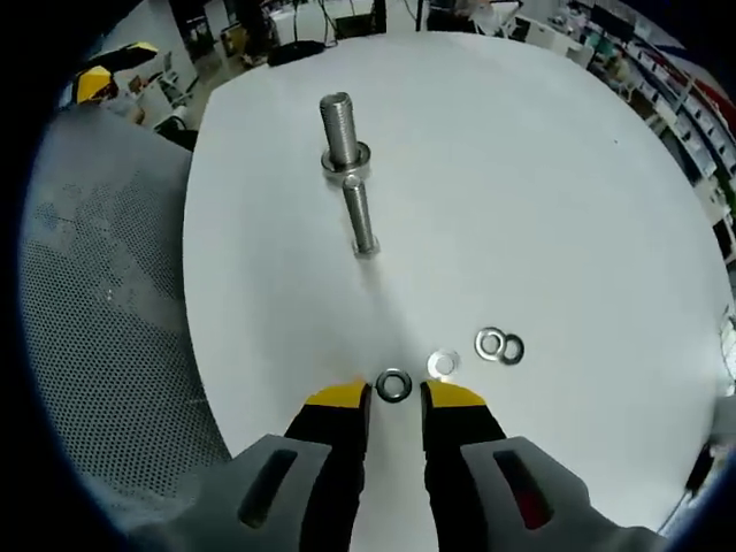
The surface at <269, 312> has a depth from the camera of 14.2 centimeters.
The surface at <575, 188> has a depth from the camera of 17.4 centimeters.
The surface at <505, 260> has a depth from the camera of 15.0 centimeters.
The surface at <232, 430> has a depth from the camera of 11.4 centimeters.
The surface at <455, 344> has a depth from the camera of 13.3 centimeters.
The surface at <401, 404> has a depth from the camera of 12.2 centimeters.
